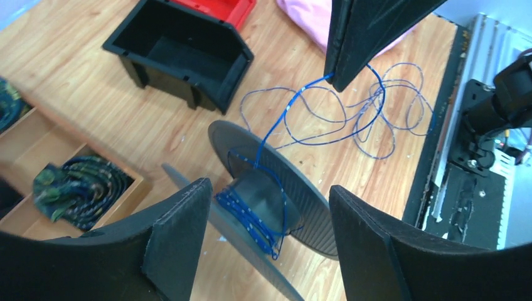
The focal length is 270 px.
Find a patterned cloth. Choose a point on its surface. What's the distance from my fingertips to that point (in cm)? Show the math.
Where the fingertips would meet: at (269, 187), depth ≈ 14.9 cm
Patterned cloth: at (78, 188), depth ≈ 30.5 cm
Forward = object depth - fingertip depth = 30.5 - 14.9 = 15.6 cm
Right of the fingertips ≈ -21.8 cm
Down from the fingertips ≈ 2.2 cm
Total distance = sqrt(forward^2 + right^2 + down^2) = sqrt(15.6^2 + (-21.8)^2 + 2.2^2) = 26.9 cm
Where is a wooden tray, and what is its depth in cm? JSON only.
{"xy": [39, 143], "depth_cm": 37.4}
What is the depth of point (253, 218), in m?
0.243
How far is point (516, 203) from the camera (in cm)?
44.9
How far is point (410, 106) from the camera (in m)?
0.490
